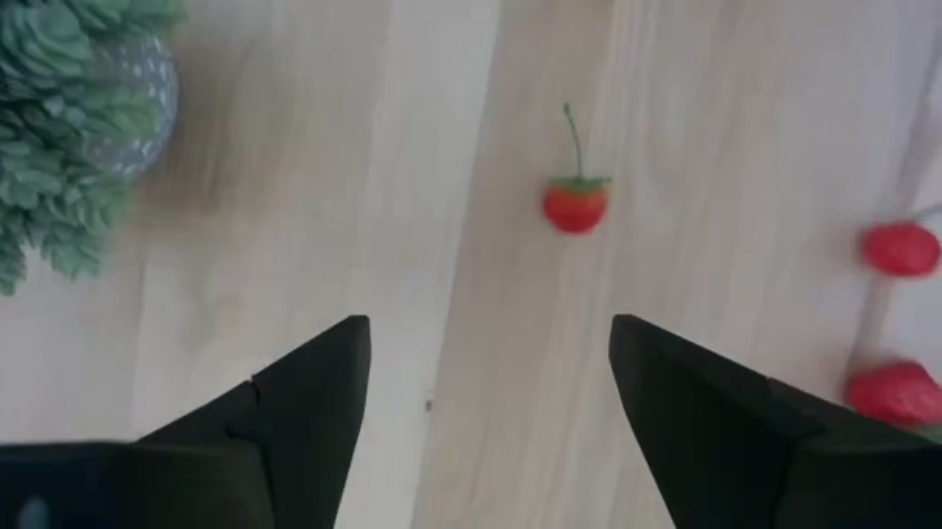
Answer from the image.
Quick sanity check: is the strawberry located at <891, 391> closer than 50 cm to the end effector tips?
Yes.
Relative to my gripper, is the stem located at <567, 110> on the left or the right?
Right.
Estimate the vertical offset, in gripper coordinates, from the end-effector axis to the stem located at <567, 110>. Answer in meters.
0.040 m up.
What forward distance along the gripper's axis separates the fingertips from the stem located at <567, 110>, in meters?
~0.132 m.
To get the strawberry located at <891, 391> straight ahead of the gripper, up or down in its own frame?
Down.
